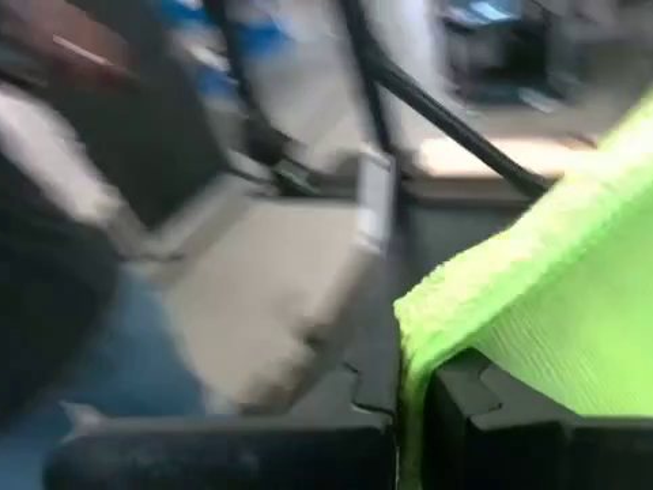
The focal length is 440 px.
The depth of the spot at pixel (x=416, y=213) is 714 mm.
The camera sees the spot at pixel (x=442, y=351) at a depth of 77 mm.
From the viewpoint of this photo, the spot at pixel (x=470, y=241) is 622 mm away.
